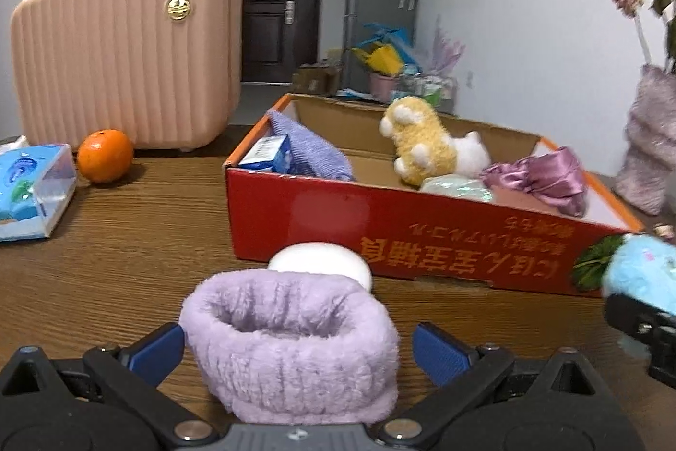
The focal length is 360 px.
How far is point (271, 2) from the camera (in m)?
3.744
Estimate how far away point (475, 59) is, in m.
1.465
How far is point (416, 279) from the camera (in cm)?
24.1
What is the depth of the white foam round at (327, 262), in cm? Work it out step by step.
Actual span ≈ 5.5 cm
Endpoints: (278, 251), (371, 273)
Span in the image = √((371 − 278)² + (273 − 251)²) = 96 px
Depth = focal length × actual span / span in the image = 360 × 5.5 / 96 = 20.6 cm
